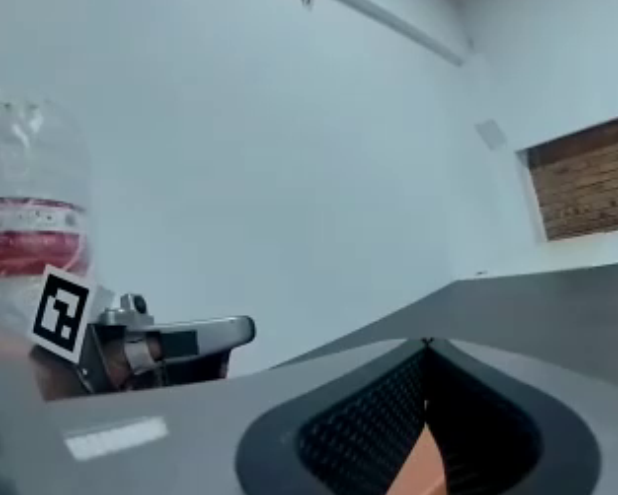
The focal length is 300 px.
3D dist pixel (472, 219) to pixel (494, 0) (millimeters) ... 1580
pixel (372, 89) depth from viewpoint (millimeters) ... 1102
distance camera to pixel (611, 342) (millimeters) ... 326
